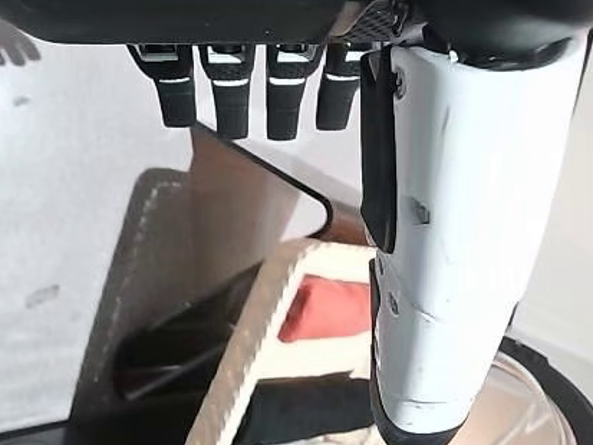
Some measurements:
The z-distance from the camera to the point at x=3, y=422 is 29.9 inches.
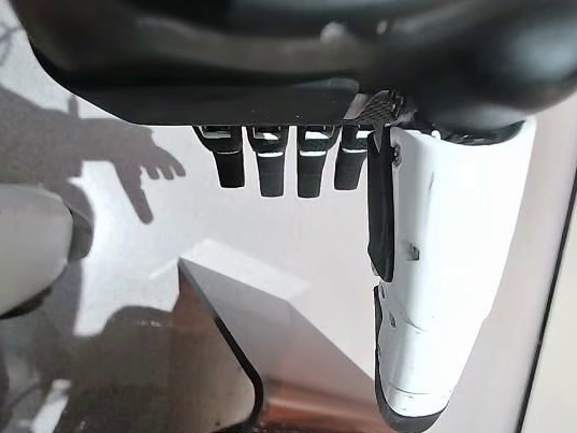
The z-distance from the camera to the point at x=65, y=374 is 21.8 inches.
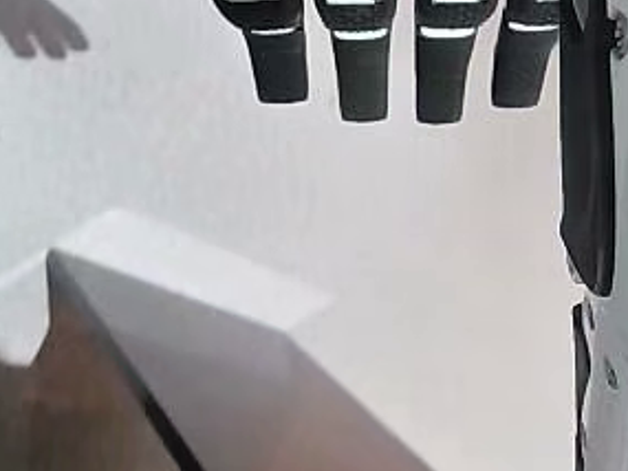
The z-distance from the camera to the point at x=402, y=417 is 36.4 inches.
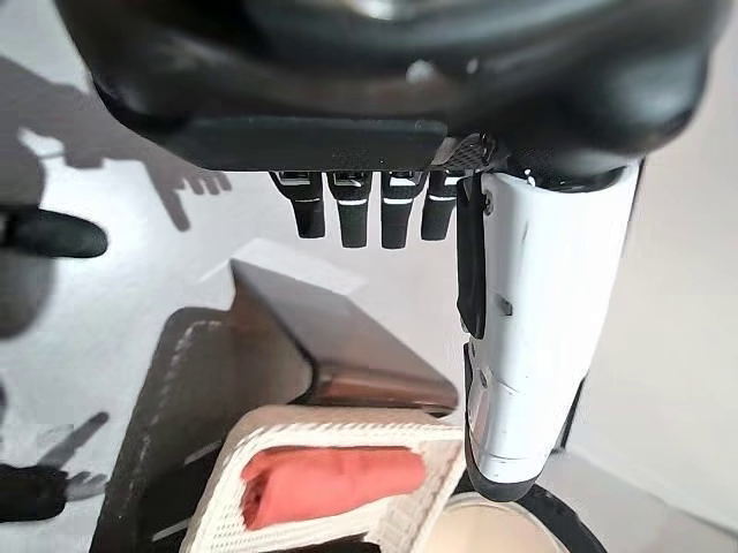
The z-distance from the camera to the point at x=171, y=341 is 24.9 inches.
